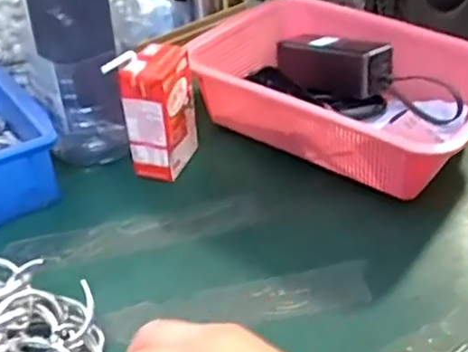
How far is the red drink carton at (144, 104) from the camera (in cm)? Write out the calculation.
Endpoints: (129, 51), (172, 182)
Real size ~ 12.8 cm
Size in the image = sqrt((172 - 129)**2 + (182 - 51)**2) = 138 px
Focal length ~ 590 px
Distance = focal length * real size / size in the image = 590 * 12.8 / 138 = 54.7 cm
